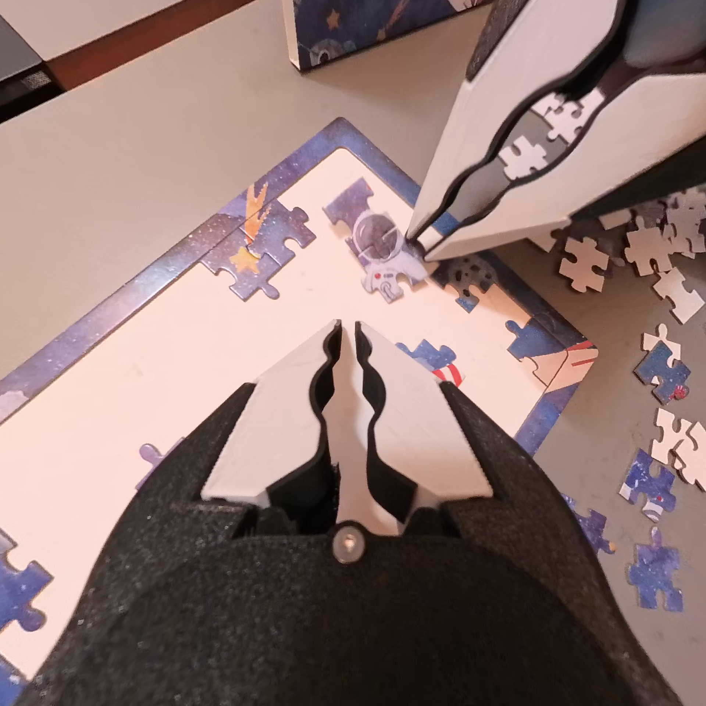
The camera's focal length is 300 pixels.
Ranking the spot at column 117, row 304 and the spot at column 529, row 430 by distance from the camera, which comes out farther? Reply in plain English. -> The spot at column 529, row 430 is further away.
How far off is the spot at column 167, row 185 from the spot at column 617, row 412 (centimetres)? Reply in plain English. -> Looks like 28.6 centimetres.
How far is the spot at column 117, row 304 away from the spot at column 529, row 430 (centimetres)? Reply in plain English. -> Best guess: 22.3 centimetres.
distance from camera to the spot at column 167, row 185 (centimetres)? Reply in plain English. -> The camera is 15.7 centimetres from the spot at column 167, row 185.
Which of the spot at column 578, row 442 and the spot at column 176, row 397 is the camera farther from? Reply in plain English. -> The spot at column 578, row 442 is further away.
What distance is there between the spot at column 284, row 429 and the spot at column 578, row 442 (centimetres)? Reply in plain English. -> They're about 17.5 centimetres apart.
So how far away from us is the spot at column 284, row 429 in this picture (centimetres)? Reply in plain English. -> Somewhere near 7.9 centimetres.
